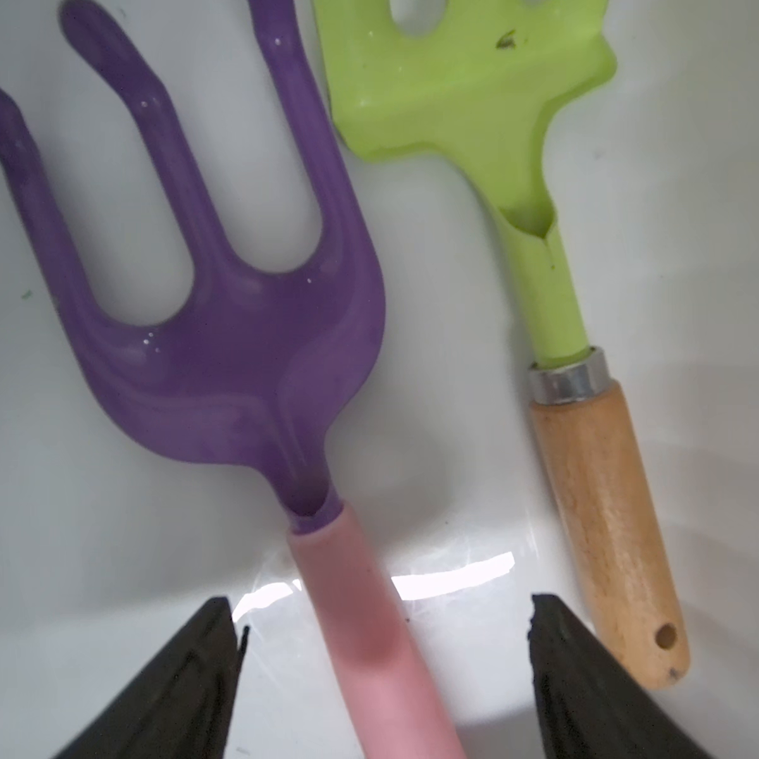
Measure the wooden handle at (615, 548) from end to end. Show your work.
True span ≈ 7.7 cm
Edges: (577, 402), (652, 688)
Span in pixels = √((652 - 577)² + (688 - 402)²) = 296 px
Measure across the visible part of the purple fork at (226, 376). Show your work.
True span ≈ 6.6 cm
Edges: (126, 433), (383, 289)
Span in pixels = √((383 - 126)² + (433 - 289)²) = 295 px
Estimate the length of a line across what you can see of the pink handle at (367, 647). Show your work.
True span ≈ 2.0 cm
Edges: (332, 662), (408, 630)
Span in pixels = √((408 - 332)² + (662 - 630)²) = 82 px
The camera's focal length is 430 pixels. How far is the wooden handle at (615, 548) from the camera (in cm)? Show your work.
Distance = focal length · true span / span in pixels = 430 · 7.7 / 296 = 11.2 cm
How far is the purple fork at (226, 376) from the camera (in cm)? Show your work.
Distance = focal length · true span / span in pixels = 430 · 6.6 / 295 = 9.6 cm
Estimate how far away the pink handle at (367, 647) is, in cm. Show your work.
Distance = focal length · true span / span in pixels = 430 · 2.0 / 82 = 10.5 cm
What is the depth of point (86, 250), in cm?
9.6
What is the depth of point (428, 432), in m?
0.115
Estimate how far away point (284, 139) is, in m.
0.100
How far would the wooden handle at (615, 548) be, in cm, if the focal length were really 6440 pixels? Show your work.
Distance = focal length · true span / span in pixels = 6440 · 7.7 / 296 = 167.5 cm
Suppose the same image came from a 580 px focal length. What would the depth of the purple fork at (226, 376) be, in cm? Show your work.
Distance = focal length · true span / span in pixels = 580 · 6.6 / 295 = 13.0 cm
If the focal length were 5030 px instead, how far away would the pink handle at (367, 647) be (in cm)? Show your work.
Distance = focal length · true span / span in pixels = 5030 · 2.0 / 82 = 122.7 cm
